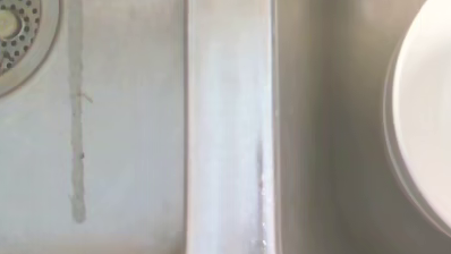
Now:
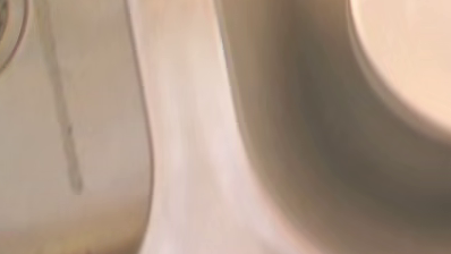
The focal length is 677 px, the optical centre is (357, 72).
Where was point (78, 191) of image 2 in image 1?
[81, 216]
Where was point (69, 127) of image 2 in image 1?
[83, 150]
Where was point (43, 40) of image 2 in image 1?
[72, 58]
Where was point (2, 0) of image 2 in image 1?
[37, 11]
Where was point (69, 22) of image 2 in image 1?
[101, 44]
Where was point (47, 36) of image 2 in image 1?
[76, 55]
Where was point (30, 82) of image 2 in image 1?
[51, 98]
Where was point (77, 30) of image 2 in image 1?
[108, 54]
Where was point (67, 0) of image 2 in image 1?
[102, 22]
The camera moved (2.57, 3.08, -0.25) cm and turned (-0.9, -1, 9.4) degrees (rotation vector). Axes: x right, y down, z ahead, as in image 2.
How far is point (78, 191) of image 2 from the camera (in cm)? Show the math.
Same point in image 1: (81, 216)
Lens distortion: small
Without the rotation = (81, 216) rotated by (0.9, 1, -9.4) degrees = (122, 246)
Parallax in y = 246 - 191 = 55 px
Pixels from centre = 246 - 72 = 174 px
Depth = (focal length * move down - pixels from centre * move ahead) / parallax = (677 * 3.08 - 174 * (-0.25)) / 55 = (2085.16 - (-43.5)) / 55 = 2128.66 / 55 = 38.7 cm
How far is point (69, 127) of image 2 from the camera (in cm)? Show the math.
Same point in image 1: (83, 150)
Lens distortion: small
Without the rotation = (83, 150) rotated by (0.9, 1, -9.4) degrees = (113, 181)
Parallax in y = 181 - 127 = 54 px
Pixels from centre = 181 - 72 = 109 px
Depth = (focal length * move down - pixels from centre * move ahead) / parallax = (677 * 3.08 - 109 * (-0.25)) / 54 = (2085.16 - (-27.25)) / 54 = 2112.41 / 54 = 39.1 cm
